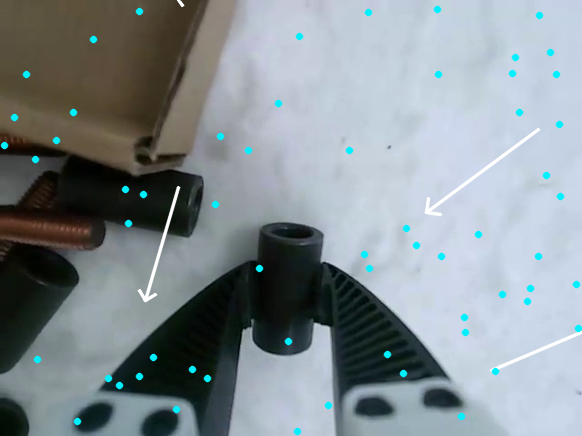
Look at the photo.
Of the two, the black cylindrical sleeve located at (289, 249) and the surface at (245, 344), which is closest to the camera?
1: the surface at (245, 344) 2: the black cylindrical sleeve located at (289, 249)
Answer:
2
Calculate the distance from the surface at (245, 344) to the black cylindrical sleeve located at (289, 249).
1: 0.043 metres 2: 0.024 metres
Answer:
1
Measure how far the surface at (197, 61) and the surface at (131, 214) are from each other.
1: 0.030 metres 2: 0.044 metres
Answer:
2
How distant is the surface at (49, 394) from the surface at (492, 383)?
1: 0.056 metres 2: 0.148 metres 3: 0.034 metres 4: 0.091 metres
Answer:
2
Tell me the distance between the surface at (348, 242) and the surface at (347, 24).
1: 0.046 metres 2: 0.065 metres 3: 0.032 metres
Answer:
2
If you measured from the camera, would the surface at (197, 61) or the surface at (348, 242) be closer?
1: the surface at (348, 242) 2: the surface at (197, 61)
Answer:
2
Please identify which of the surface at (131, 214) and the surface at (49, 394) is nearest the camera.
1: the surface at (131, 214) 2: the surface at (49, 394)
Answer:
1
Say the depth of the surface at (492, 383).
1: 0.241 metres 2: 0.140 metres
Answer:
2
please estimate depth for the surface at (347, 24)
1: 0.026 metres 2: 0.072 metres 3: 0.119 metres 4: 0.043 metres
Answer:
3
